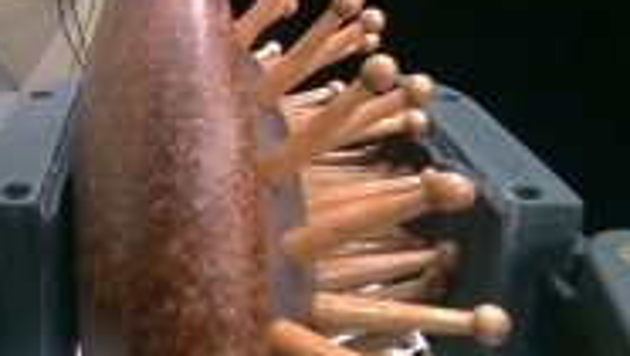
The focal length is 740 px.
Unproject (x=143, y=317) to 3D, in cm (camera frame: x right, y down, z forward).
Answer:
(-1.6, 1.3, 6.7)

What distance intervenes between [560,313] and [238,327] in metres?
0.036

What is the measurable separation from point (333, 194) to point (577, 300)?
0.030 m

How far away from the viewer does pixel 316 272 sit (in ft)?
0.305

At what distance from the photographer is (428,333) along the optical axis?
0.301 ft

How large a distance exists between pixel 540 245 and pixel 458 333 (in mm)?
13

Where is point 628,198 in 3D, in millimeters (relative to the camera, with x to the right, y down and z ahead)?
(471, 25, 1264)

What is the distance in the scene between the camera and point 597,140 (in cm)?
127.8

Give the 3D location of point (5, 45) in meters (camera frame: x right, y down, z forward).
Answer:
(-0.765, -0.322, 1.700)

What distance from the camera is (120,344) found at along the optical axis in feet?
0.226

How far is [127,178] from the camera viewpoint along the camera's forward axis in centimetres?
7.3

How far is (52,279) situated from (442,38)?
1395 mm

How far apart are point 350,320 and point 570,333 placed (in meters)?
0.022

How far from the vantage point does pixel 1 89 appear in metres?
1.642

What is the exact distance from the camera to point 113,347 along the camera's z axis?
0.070 m

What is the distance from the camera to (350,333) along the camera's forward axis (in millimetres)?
91

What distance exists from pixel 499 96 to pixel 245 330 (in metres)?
1.350

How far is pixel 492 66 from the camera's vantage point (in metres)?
1.369
